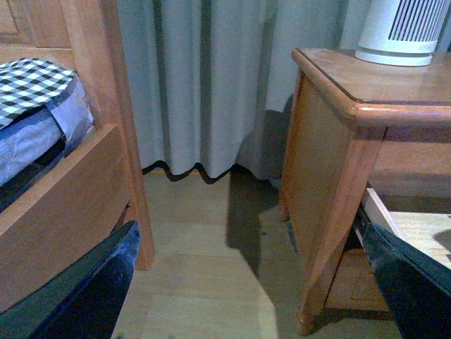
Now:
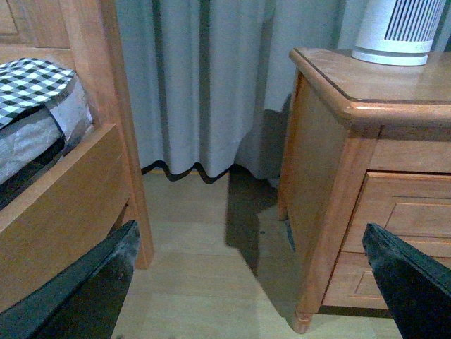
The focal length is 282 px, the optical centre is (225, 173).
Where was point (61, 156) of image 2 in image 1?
[62, 157]
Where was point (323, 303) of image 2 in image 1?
[326, 305]
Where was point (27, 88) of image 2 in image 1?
[28, 89]
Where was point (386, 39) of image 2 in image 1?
[390, 39]
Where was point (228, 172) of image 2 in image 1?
[229, 173]
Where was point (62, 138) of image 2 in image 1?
[63, 138]
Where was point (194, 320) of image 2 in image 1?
[195, 322]
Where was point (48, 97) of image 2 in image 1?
[49, 97]
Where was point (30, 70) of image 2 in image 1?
[31, 71]
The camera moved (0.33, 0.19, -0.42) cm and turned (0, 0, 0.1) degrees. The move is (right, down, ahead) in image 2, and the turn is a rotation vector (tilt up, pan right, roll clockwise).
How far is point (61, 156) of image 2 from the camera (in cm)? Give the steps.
Same point in image 1: (62, 157)
Lens distortion: small
Corrected for the turn = (62, 157) rotated by (0, 0, -0.1) degrees = (62, 157)
Parallax in x = 62 - 61 = 1 px, too small to triangulate
Depth: about 36.9 cm
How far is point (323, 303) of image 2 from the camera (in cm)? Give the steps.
Same point in image 1: (326, 305)
Lens distortion: small
Corrected for the turn = (326, 305) rotated by (0, 0, -0.1) degrees = (326, 305)
Parallax in x = 326 - 323 = 3 px, too small to triangulate
Depth: about 50.9 cm
